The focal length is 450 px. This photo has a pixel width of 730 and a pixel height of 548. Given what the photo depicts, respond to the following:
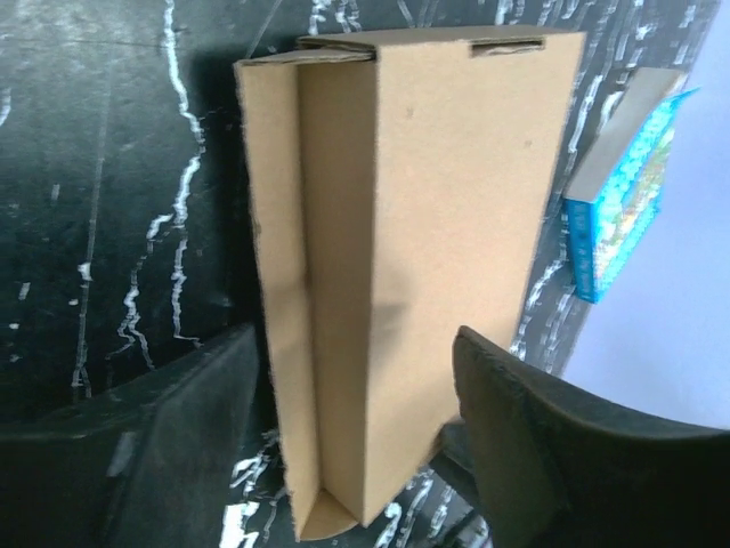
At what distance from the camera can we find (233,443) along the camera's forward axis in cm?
11.8

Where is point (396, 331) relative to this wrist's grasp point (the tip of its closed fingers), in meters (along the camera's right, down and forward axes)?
(0.016, 0.000, 0.007)

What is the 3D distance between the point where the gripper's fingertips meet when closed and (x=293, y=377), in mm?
31

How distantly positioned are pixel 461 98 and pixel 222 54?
0.068m

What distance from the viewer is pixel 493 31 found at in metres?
0.155

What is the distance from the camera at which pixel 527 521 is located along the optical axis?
7.8cm

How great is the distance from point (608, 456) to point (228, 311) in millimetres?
114

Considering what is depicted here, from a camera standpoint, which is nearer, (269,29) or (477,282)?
(269,29)

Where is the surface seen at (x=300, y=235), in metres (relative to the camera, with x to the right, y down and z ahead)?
(-0.017, -0.013, 0.140)

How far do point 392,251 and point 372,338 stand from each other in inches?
1.20

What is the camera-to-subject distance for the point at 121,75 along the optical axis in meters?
0.095

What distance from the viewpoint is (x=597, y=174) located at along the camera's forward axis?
0.330m

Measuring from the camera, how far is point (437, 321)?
0.178 m

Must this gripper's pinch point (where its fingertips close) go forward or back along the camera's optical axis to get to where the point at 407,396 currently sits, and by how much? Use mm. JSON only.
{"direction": "forward", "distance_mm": 35}

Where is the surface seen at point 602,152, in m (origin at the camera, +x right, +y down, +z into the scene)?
(0.187, -0.094, 0.336)

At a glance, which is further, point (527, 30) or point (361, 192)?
point (527, 30)

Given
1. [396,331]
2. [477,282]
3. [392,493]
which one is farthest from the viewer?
[392,493]

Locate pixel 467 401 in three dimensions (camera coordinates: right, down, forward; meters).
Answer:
(0.030, 0.033, 0.120)

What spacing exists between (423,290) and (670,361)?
560 millimetres

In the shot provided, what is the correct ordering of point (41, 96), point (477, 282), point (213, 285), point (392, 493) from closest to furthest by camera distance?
point (41, 96)
point (213, 285)
point (477, 282)
point (392, 493)

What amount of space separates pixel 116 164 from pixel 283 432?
0.111 metres

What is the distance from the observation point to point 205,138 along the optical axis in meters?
0.114

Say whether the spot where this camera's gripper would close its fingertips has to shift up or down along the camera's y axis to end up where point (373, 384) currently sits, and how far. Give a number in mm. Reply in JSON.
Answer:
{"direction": "down", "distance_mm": 19}

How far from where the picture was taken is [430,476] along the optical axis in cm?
35.1

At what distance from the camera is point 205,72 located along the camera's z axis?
0.108 m

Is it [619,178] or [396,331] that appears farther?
[619,178]

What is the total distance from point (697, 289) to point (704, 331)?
52 mm
